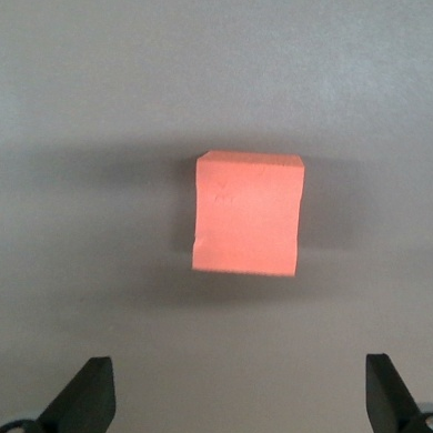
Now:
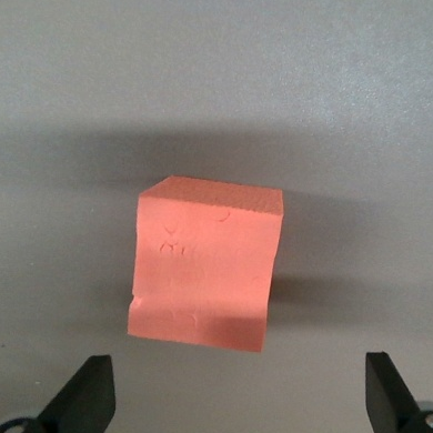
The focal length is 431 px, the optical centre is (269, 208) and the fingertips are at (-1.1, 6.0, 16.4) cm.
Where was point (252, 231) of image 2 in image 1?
[283, 181]
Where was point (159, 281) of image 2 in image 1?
[215, 224]
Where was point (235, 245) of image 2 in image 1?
[271, 193]
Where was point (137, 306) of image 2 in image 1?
[199, 245]
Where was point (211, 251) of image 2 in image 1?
[253, 199]
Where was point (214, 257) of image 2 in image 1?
[255, 203]
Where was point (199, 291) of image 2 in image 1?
[245, 230]
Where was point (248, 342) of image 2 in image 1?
[284, 268]
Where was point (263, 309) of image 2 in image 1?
[294, 240]
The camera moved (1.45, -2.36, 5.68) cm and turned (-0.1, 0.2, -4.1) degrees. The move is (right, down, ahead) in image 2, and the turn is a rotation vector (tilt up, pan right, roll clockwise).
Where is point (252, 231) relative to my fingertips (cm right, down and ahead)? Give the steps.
In image 1: (283, 181)
Lens distortion: small
Corrected for the turn = (283, 181) rotated by (0.1, -0.2, 4.1) degrees = (283, 181)
Shift in y = 181 − 231 = -50 px
Pixels from centre = 181 − 208 = -27 px
Depth = (focal length × move down − pixels from centre × move ahead) / shift = (431 × (-2.36) − (-27) × 5.68) / (-50) = (-1017.16 − (-153.36)) / (-50) = -863.8 / (-50) = 17.3 cm
Right of the camera = (x − centre x) × depth / focal length = (252 − 269) × 17.3 / 431 = -0.7 cm
Down from the camera = (y − centre y) × depth / focal length = (231 − 208) × 17.3 / 431 = 0.9 cm
From the fingertips = (right, down, depth) − fingertips = (-0.7, 0.9, 17.3) − (-1.1, 6.0, 16.4) = (0.4, -5.1, 0.9) cm
Between the fingers? no
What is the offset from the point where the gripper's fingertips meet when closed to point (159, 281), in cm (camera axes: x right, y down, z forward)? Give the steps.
In image 1: (215, 224)
Lens distortion: small
Corrected for the turn = (215, 224) rotated by (0.1, -0.2, 4.1) degrees = (212, 219)
Shift in y = 219 − 281 = -62 px
Pixels from centre = 219 − 208 = 11 px
Depth = (focal length × move down − pixels from centre × move ahead) / shift = (431 × (-2.36) − 11 × 5.68) / (-62) = (-1017.16 − 62.48) / (-62) = -1079.64 / (-62) = 17.4 cm
Right of the camera = (x − centre x) × depth / focal length = (159 − 269) × 17.4 / 431 = -4.4 cm
Down from the camera = (y − centre y) × depth / focal length = (281 − 208) × 17.4 / 431 = 2.9 cm
From the fingertips = (right, down, depth) − fingertips = (-4.4, 2.9, 17.4) − (-1.1, 6.0, 16.4) = (-3.3, -3.1, 1.0) cm
Between the fingers? no
